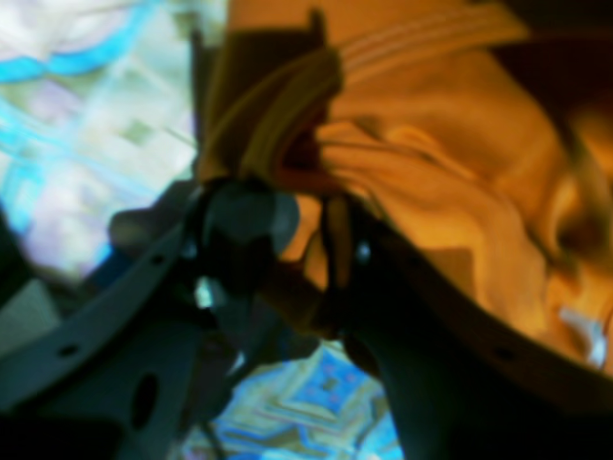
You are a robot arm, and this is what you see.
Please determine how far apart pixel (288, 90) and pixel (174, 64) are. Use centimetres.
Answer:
Roughly 3.6 cm.
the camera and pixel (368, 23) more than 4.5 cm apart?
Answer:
Yes.
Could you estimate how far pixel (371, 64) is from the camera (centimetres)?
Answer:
Roughly 10.6 cm.
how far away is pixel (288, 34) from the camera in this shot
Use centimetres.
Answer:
Roughly 9.9 cm.
